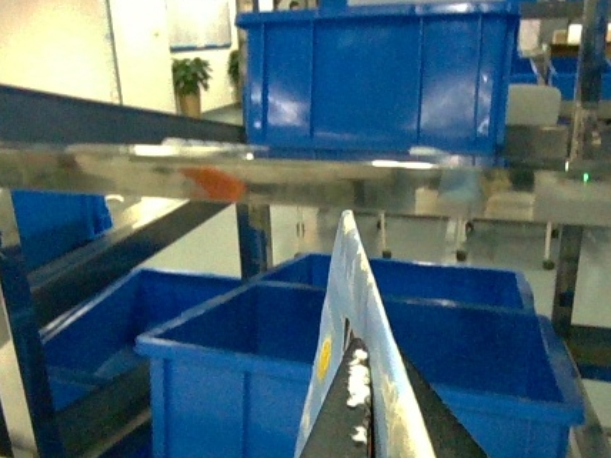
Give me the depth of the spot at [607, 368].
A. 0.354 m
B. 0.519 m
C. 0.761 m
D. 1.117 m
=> D
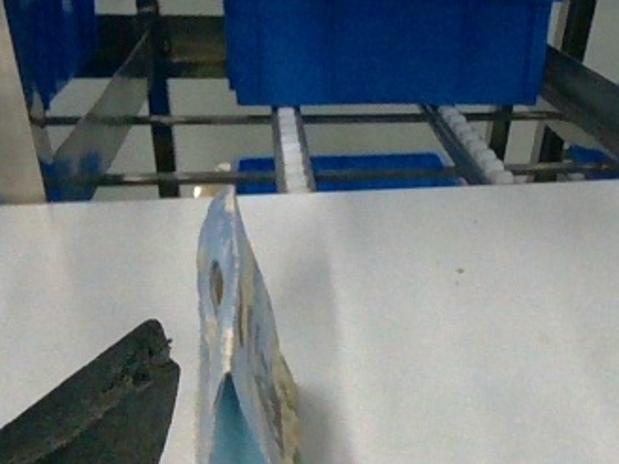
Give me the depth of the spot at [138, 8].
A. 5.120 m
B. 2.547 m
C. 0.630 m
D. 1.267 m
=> D
